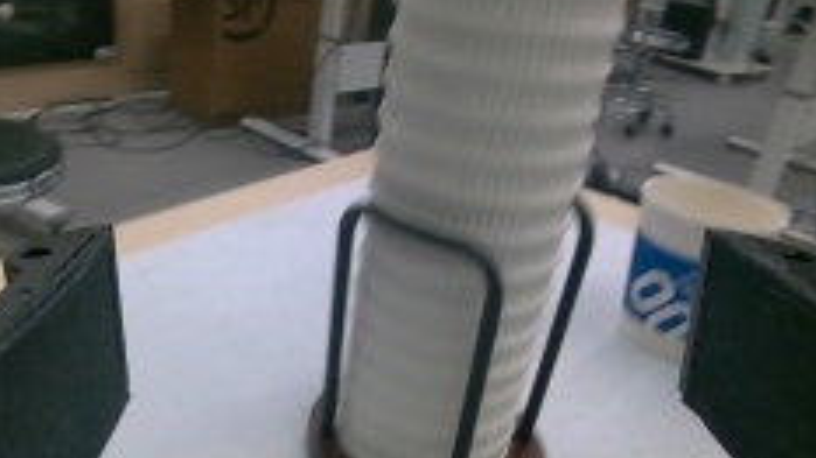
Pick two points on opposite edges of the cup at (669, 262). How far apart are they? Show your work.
Real size ~ 10.4 cm
Edge pixels: (621, 323), (730, 186)
Apparent size = sqrt((730 - 621)**2 + (323 - 186)**2) = 175 px
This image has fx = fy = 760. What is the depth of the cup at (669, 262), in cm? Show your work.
Depth = focal length * real size / apparent size = 760 * 10.4 / 175 = 45.2 cm
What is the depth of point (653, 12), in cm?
394.8
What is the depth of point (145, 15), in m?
2.859
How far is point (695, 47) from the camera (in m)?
4.119
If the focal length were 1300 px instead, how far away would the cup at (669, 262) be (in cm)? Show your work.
Depth = focal length * real size / apparent size = 1300 * 10.4 / 175 = 77.3 cm
